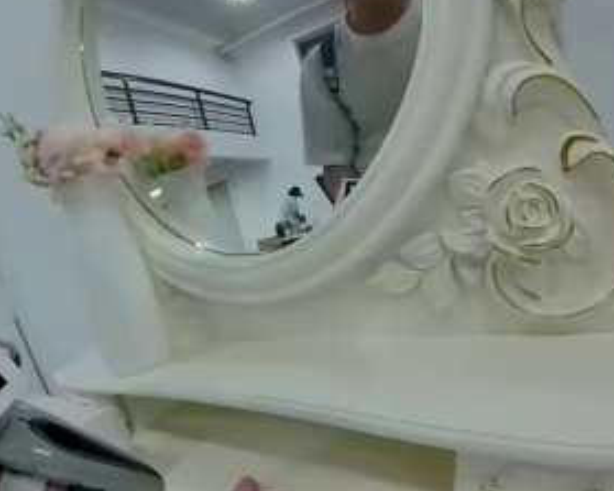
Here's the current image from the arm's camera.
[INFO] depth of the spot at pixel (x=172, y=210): 46.7 centimetres
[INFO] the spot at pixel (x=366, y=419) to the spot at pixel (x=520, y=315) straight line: 15.7 centimetres
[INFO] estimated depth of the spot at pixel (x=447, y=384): 20.7 centimetres
